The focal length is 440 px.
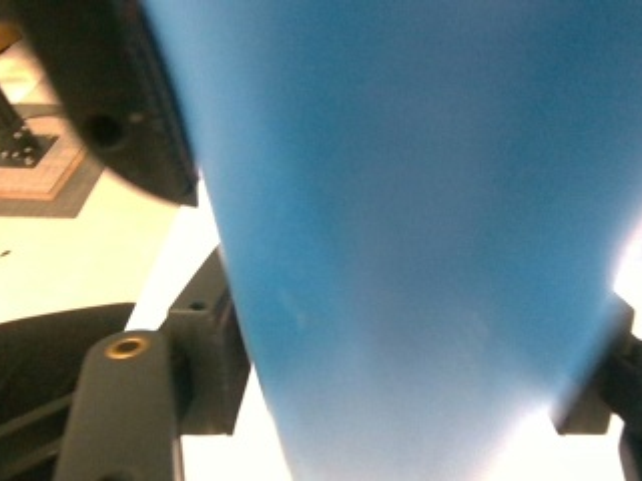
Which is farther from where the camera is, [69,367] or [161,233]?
[161,233]

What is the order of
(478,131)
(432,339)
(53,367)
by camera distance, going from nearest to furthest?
(478,131), (432,339), (53,367)

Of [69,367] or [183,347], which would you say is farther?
[69,367]

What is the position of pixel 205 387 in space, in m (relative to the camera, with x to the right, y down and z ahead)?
(-0.020, 0.025, 0.075)

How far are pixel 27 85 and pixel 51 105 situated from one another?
238 mm

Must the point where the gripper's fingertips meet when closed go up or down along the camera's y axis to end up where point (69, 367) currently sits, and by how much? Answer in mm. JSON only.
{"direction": "down", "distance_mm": 98}

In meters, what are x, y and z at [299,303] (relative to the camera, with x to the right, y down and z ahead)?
(-0.003, 0.009, 0.065)

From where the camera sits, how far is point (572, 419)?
76mm

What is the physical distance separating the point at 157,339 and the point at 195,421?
0.056 feet

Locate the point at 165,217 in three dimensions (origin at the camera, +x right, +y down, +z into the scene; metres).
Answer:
(-0.472, -0.070, 1.344)

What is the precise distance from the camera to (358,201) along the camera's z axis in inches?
2.07

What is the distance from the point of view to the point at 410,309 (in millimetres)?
63

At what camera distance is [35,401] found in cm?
34.2

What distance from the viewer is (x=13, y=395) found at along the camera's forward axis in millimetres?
344

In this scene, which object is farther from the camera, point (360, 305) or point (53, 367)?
point (53, 367)

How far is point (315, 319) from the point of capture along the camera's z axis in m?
0.067

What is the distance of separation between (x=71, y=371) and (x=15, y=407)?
0.042 metres

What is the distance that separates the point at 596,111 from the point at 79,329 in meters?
0.427

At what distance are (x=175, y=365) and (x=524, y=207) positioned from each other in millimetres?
56

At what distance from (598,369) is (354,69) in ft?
0.217

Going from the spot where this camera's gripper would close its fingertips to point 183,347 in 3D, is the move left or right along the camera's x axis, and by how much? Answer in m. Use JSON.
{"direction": "left", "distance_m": 0.036}

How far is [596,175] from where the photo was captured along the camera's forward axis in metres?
0.050

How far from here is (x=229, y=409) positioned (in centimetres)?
7.7

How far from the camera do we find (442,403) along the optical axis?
0.077 metres

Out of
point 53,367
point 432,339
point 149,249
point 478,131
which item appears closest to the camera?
point 478,131

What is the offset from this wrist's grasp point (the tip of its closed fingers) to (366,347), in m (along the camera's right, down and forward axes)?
(-0.006, 0.011, -0.043)

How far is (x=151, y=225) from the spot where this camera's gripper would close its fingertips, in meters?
1.319
